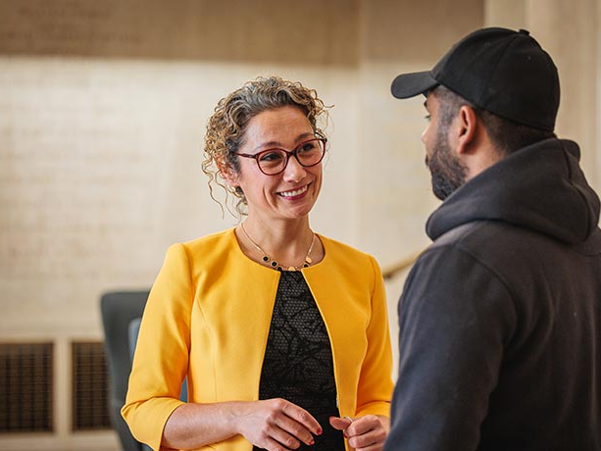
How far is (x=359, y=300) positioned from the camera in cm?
199

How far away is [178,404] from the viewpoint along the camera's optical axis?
1.82 meters

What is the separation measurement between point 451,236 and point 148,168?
513 cm

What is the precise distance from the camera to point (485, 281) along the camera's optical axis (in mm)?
1258

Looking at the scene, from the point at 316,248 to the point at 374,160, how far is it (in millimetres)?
4428

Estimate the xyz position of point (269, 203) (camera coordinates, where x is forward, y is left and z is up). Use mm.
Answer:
(1923, 64, 45)

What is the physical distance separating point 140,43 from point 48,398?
2408 millimetres

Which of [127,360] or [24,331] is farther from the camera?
[24,331]

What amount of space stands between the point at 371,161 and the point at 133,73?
1.70 meters

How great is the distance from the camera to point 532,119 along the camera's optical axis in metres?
1.36

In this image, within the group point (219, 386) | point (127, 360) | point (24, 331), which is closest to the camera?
point (219, 386)

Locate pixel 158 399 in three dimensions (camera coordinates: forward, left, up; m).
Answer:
(1.83, 0.28, -0.34)

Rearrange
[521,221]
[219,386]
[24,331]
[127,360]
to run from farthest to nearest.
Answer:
[24,331] → [127,360] → [219,386] → [521,221]

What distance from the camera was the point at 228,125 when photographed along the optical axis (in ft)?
6.41

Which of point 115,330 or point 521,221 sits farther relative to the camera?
point 115,330

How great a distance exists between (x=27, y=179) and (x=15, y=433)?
165 centimetres

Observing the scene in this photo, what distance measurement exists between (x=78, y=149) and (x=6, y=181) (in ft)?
1.67

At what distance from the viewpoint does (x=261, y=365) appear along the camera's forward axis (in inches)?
72.4

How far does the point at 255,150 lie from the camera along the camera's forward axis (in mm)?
1919

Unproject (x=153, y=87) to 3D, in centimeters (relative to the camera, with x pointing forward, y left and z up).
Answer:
(628, 98, 92)

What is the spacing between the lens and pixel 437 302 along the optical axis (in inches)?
49.4

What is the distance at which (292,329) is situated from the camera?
190 cm
